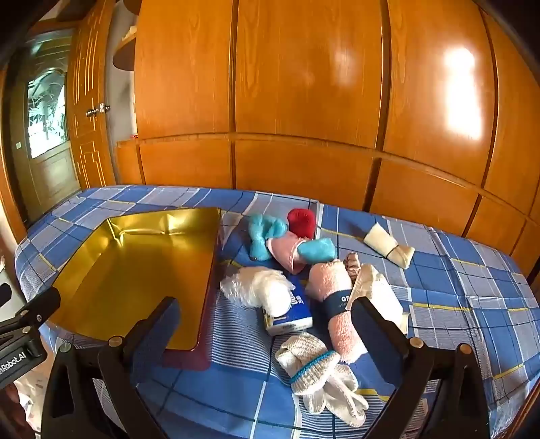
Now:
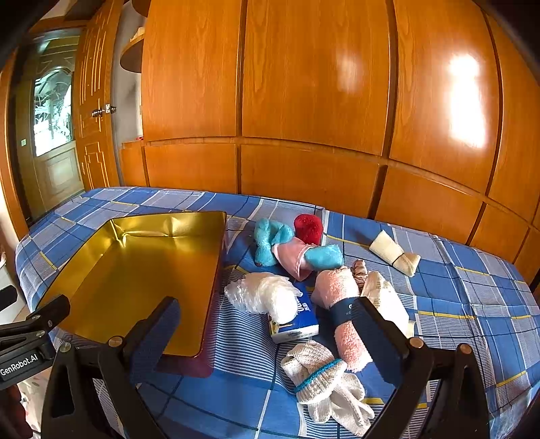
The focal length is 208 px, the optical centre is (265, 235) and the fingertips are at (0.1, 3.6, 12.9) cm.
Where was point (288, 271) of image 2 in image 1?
[282, 264]
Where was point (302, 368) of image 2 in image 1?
[296, 360]
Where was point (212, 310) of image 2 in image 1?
[208, 304]
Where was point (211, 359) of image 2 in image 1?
[208, 352]
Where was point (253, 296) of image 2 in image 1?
[248, 290]
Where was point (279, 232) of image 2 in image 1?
[273, 227]
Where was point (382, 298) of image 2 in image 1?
[374, 290]
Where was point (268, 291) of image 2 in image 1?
[261, 285]
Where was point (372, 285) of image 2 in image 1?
[365, 278]
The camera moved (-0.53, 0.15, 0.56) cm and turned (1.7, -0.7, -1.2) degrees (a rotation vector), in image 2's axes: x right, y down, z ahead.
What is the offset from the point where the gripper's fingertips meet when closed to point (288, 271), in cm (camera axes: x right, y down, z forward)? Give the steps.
Match in image 1: (282, 264)
Lens distortion: small
Without the rotation = (282, 264) rotated by (-1.7, 0.7, 1.2) degrees = (284, 271)
Disparity in x = 284 − 288 = -4 px, too small to triangulate
Depth by eye ≈ 28.9 cm
Right of the camera = (x − centre x) × depth ÷ focal length = (288 − 265) × 28.9 ÷ 208 = 3.2 cm
Down from the camera = (y − centre y) × depth ÷ focal length = (271 − 235) × 28.9 ÷ 208 = 5.0 cm
Offset = (right, down, depth) − fingertips = (3.2, 5.0, 28.9) − (0.1, 3.6, 12.9) = (3.1, 1.4, 16.0) cm
If I closed now, would that point be between the fingertips? no
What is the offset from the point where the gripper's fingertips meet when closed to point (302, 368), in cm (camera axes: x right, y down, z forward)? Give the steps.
Match in image 1: (296, 360)
Lens distortion: too large to triangulate
Depth by eye ≈ 15.2 cm
Right of the camera ≈ 3.2 cm
Down from the camera ≈ 11.6 cm
Offset = (right, down, depth) − fingertips = (3.2, 11.6, 15.2) − (0.1, 3.6, 12.9) = (3.1, 8.0, 2.3) cm
If I closed now, would that point be between the fingertips? no
